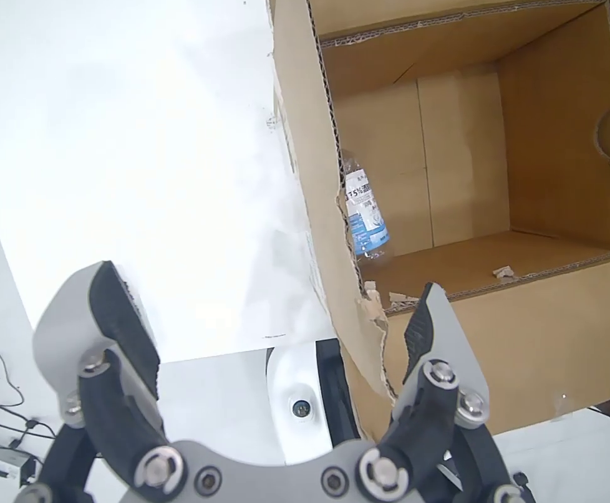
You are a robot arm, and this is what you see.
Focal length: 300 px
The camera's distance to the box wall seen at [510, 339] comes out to 27 centimetres.
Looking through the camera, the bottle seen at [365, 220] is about 36 centimetres away.
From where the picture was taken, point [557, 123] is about 34 centimetres away.
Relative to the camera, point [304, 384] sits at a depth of 76 centimetres.
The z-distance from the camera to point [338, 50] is 25 centimetres.
